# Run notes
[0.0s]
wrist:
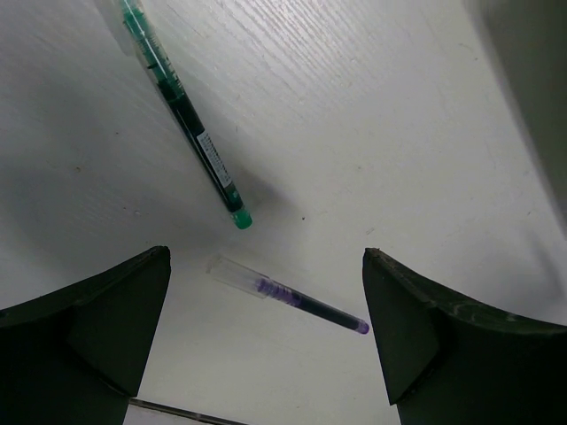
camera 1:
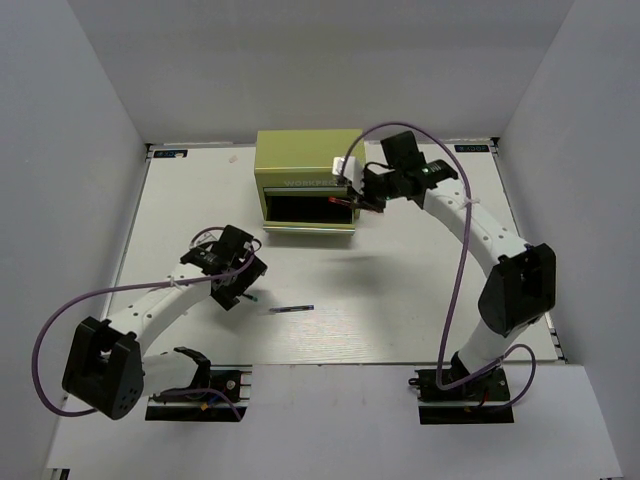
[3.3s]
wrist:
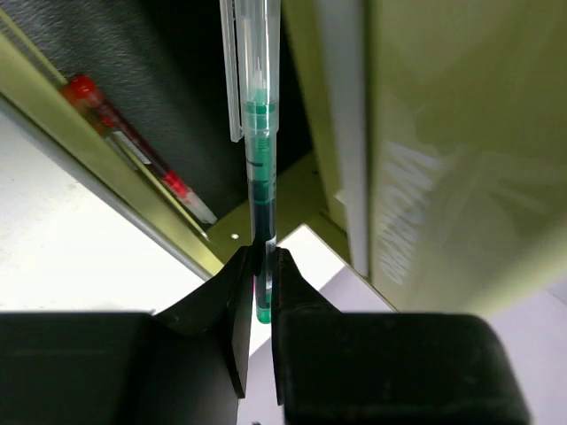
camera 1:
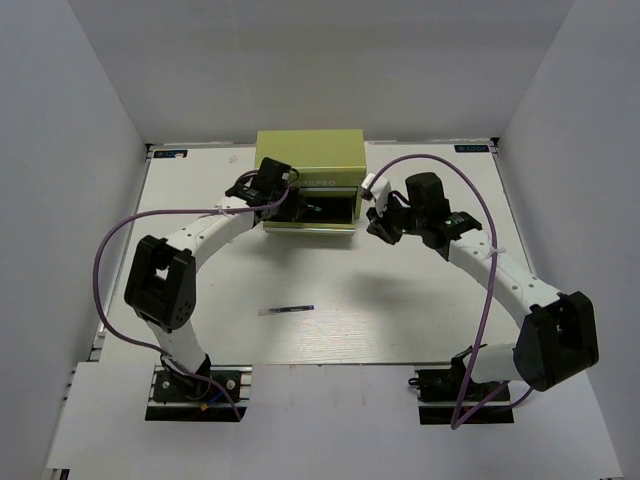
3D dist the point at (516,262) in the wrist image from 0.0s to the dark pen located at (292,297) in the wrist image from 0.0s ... 0.20 metres
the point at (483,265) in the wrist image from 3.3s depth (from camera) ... 0.11 metres
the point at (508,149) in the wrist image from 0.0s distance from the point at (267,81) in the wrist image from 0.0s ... 0.17 metres
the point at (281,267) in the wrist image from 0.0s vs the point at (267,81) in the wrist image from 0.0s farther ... the point at (281,267) in the wrist image from 0.0s
